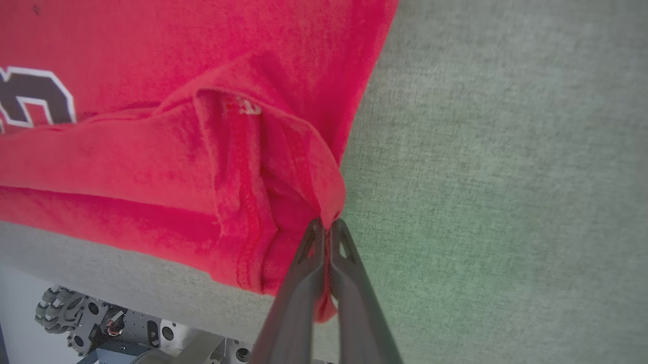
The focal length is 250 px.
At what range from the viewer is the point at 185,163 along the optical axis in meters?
0.100

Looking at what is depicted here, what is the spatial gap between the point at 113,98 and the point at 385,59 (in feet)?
0.376

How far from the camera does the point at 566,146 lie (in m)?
0.083

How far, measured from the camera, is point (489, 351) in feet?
0.361

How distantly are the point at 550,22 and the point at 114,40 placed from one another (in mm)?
160

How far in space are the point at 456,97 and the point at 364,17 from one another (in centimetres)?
4.1

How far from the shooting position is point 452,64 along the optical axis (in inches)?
3.25

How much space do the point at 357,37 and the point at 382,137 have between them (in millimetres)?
35

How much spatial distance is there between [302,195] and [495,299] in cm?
9.1

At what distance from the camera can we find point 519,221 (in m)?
0.091

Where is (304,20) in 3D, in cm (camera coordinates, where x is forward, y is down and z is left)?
(8.4, -5.6, 0.7)

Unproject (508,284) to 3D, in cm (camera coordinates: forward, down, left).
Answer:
(9.8, 4.1, -7.5)

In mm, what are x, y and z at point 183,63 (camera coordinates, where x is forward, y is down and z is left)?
(95, -47, 55)

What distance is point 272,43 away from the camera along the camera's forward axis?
8.8cm

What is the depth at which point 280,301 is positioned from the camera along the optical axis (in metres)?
0.061

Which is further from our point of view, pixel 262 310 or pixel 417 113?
pixel 262 310

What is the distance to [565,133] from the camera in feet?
0.268

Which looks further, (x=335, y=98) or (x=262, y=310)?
(x=262, y=310)

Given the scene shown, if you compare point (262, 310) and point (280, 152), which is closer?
point (280, 152)

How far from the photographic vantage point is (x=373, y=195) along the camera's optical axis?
0.097 metres

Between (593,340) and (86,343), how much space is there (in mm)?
631
